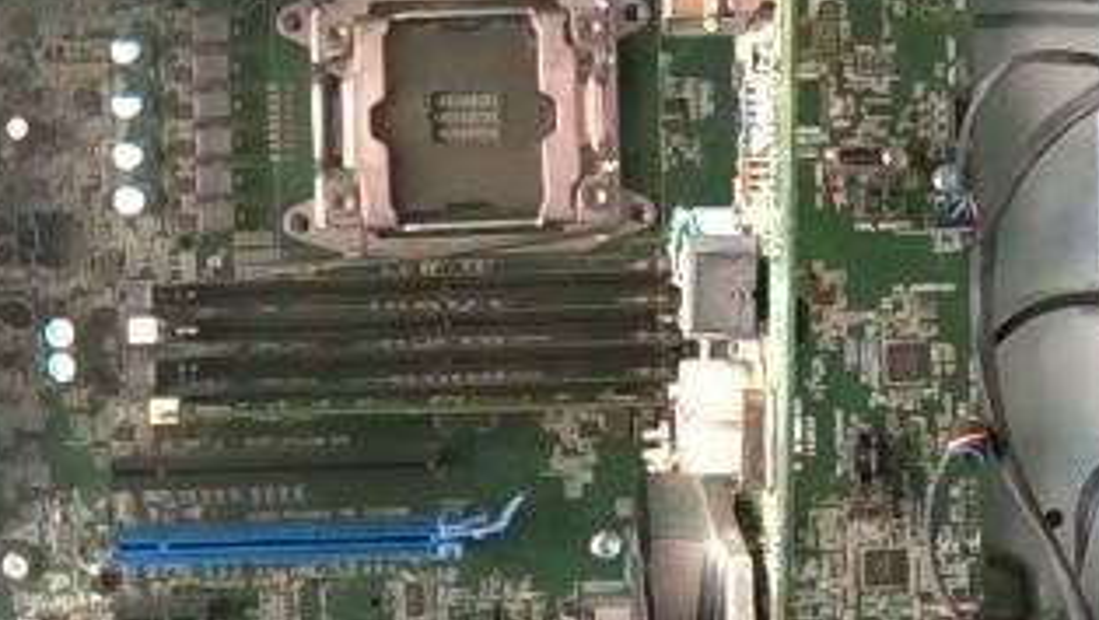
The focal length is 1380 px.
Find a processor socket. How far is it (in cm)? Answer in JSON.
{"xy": [463, 99], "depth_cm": 38.3}
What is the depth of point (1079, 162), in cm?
40.0
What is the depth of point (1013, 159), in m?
0.396
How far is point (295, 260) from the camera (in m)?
0.384
